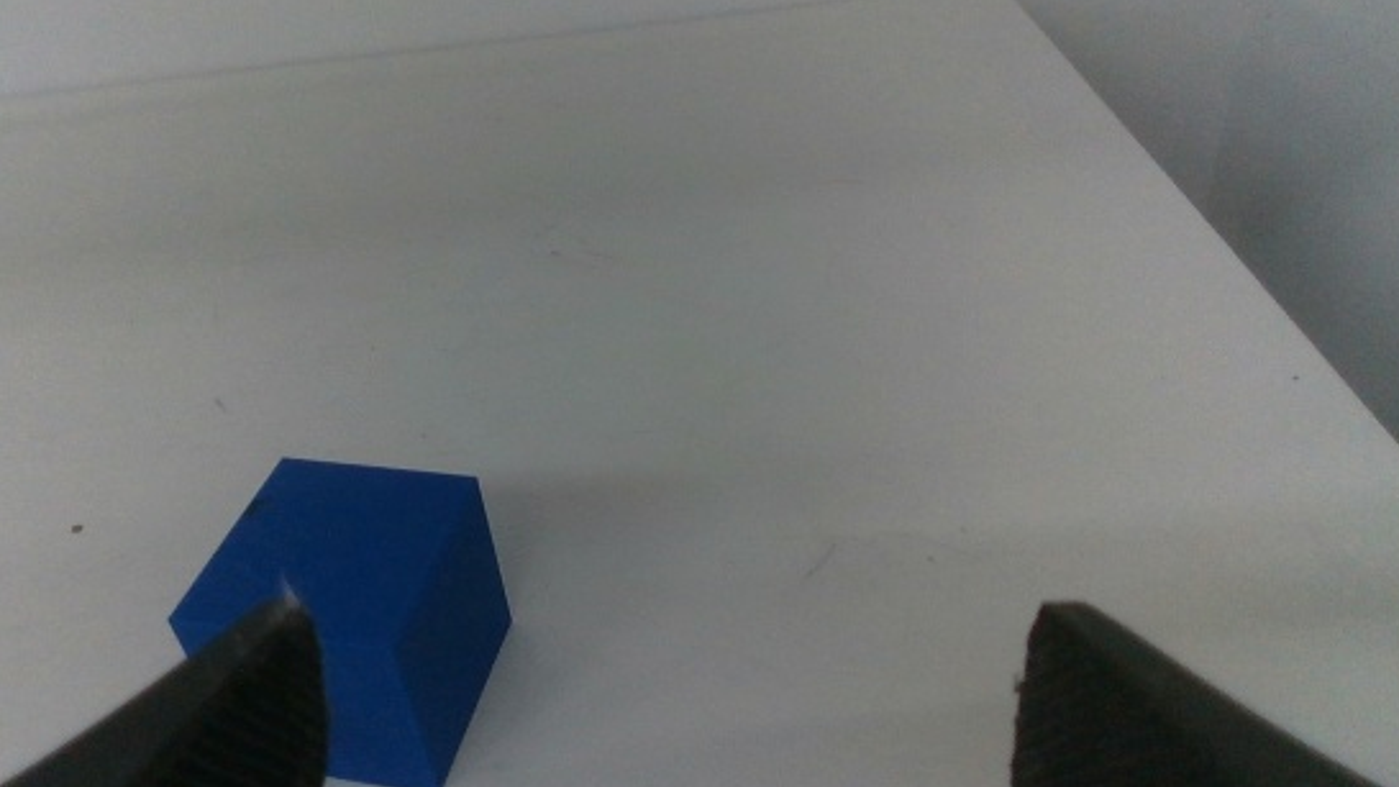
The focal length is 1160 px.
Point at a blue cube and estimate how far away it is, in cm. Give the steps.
Pixel: (365, 537)
Edge pixels: (218, 550), (490, 663)
Apparent size = sqrt((490 - 218)^2 + (663 - 550)^2) = 295 px
Real size: about 6.6 cm
Distance from the camera = focal length * real size / apparent size = 1160 * 6.6 / 295 = 26.0 cm
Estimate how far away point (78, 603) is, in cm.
31.0
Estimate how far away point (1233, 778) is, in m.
0.082
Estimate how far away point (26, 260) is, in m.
0.469
